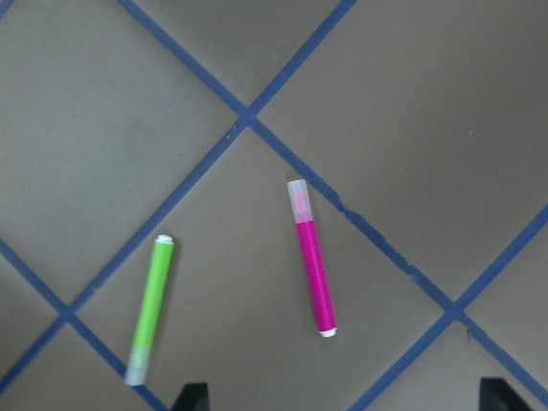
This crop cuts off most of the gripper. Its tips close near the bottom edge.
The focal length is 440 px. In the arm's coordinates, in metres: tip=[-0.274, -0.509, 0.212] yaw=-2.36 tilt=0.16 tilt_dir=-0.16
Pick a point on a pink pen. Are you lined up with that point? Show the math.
Pink pen: pixel (297, 187)
Going straight down, the gripper lands at: (349, 308)
Offset right in the image ≈ -0.040 m
Offset up in the image ≈ 0.102 m
Image right, in the arm's axes = (cos(yaw), sin(yaw)) = (cos(-2.36), sin(-2.36)) = (-0.710, -0.704)
Image up, in the arm's axes = (-sin(yaw), cos(yaw)) = (0.704, -0.710)
Move = offset right · image right + offset up · image up = -0.040 · (-0.710, -0.704) + 0.102 · (0.704, -0.710) = (0.100, -0.044) m
Goal = tip + move = (-0.274, -0.509) + (0.100, -0.044) = (-0.174, -0.553) m
Length of the move = √(0.100² + (-0.044)²) = 0.109 m
Lined up (within 0.02 m)? 0.109 ≥ 0.02, so no
